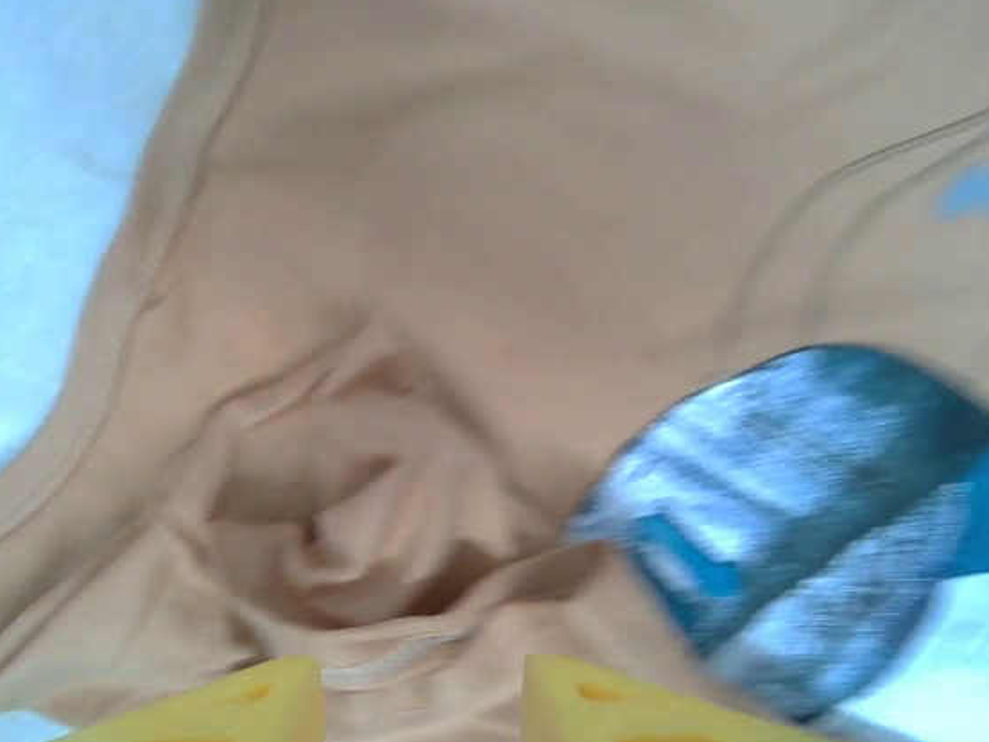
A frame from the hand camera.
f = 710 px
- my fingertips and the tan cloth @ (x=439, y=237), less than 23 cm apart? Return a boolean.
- True
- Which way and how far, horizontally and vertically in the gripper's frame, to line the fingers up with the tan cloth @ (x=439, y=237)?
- Right by 0.5 cm / up by 3.9 cm
